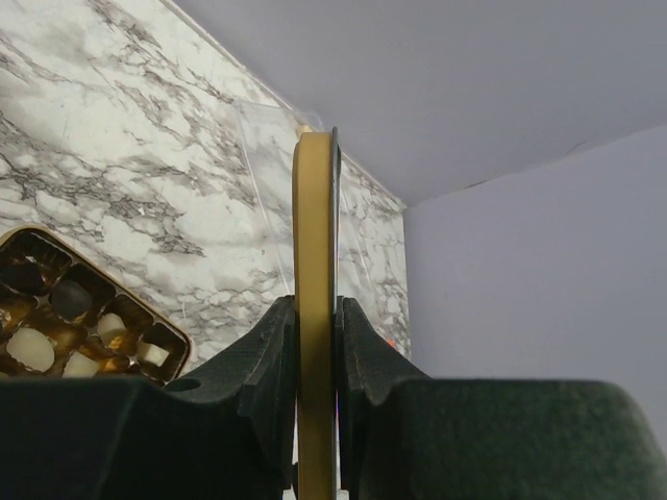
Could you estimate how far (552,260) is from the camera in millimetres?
824

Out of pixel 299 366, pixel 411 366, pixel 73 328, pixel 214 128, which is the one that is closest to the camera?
pixel 411 366

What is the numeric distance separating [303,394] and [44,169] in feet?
1.274

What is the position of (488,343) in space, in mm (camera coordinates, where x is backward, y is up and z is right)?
(-845, -183, 314)

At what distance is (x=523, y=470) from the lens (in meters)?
0.029

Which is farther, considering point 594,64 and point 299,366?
point 594,64

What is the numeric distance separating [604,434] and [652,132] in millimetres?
996

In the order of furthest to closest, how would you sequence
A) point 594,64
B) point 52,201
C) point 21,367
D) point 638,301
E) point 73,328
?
point 638,301 > point 594,64 > point 52,201 > point 73,328 > point 21,367

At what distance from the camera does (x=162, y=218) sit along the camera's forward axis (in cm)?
46.9

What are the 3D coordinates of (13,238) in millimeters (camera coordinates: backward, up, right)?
(-302, 13, -243)

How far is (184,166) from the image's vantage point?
51.4 centimetres

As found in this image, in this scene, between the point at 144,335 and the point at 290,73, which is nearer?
the point at 144,335

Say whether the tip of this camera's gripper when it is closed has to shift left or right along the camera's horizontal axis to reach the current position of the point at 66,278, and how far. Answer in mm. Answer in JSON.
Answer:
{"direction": "left", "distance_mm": 216}

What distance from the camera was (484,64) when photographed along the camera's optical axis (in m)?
0.662

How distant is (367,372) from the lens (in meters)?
0.079

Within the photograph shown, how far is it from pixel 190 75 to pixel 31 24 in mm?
187

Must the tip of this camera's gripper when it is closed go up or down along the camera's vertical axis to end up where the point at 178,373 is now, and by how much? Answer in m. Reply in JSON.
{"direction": "down", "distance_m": 0.092}

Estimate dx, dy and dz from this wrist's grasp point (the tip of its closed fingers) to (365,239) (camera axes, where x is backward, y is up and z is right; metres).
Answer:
(-0.705, 0.052, 0.066)

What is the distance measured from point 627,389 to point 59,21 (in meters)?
0.951

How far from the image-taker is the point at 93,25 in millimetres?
455

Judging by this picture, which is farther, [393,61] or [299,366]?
[393,61]

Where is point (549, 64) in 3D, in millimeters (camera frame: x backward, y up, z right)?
(-661, 313, 348)

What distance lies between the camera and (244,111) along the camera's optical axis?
632 mm

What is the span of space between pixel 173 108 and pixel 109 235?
0.199 metres

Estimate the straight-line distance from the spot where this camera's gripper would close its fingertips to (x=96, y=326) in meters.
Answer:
0.272

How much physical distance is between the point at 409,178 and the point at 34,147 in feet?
2.458

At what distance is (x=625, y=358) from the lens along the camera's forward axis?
2.293 feet
